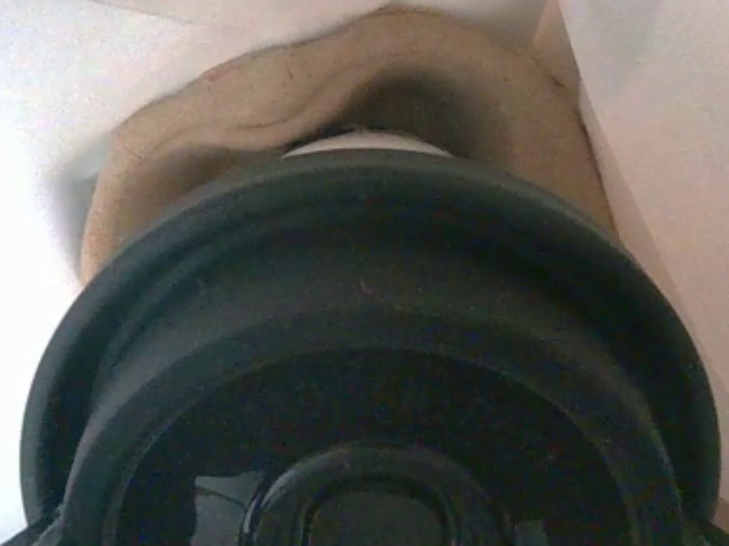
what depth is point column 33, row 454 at 9.4 centimeters
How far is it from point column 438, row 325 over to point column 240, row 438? 2.5 centimeters
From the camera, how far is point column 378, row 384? 7.8 centimeters
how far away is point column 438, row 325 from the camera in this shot 7.3 centimeters
